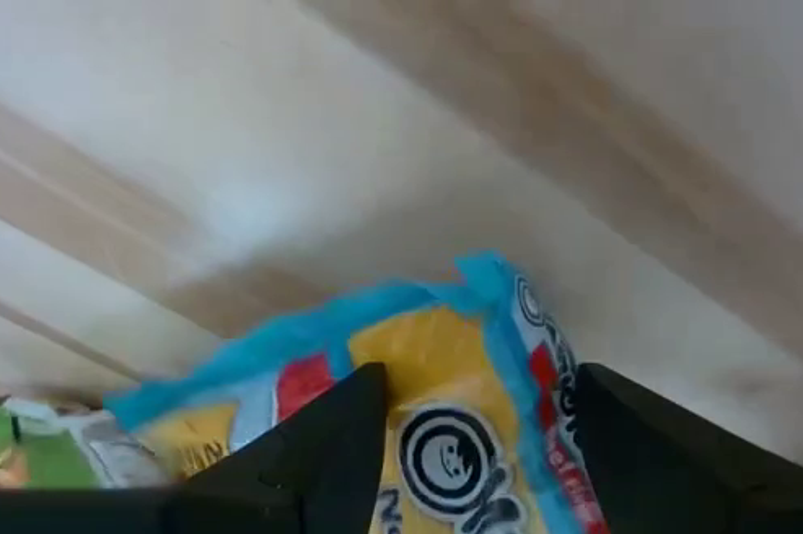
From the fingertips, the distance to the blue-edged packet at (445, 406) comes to 14 millimetres.
